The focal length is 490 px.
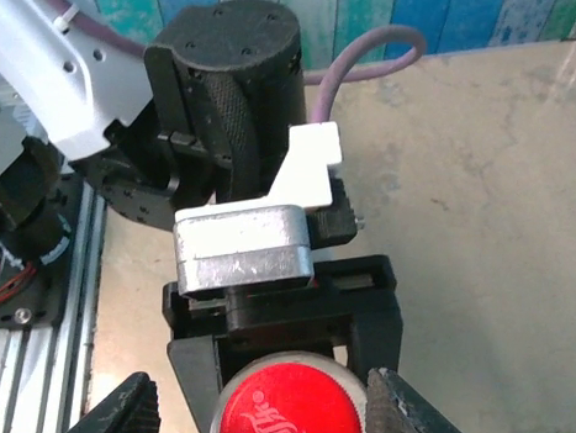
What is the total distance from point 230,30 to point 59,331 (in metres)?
0.37

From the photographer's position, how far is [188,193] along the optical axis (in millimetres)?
269

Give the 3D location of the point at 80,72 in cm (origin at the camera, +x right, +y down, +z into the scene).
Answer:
(-10.6, -7.4, 24.1)

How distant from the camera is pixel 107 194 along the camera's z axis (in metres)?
0.28

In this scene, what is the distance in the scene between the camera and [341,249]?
1.650 ft

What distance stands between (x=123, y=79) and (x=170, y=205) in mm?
72

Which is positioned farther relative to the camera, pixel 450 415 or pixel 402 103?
pixel 402 103

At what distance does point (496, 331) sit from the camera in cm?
44.8

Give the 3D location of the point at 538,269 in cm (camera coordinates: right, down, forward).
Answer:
(24.5, 5.2, 48.7)

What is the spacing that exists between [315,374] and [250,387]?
0.53 inches

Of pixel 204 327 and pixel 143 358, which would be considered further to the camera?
pixel 143 358

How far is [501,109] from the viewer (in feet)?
2.07

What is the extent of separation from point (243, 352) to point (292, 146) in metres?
0.10

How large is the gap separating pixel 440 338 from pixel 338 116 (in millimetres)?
312

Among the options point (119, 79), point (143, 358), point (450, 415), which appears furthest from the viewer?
point (143, 358)

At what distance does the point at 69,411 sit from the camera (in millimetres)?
408

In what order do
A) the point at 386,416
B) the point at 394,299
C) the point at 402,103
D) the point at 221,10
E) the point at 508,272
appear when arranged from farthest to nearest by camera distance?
the point at 402,103 > the point at 508,272 > the point at 221,10 > the point at 394,299 > the point at 386,416

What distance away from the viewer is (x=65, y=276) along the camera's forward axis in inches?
19.13

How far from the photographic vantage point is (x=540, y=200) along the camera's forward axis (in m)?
0.54

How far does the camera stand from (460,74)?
0.68m

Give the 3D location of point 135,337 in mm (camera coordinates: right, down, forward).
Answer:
(-145, 115, 447)

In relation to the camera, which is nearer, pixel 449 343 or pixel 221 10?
pixel 221 10

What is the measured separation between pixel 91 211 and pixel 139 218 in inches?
11.45
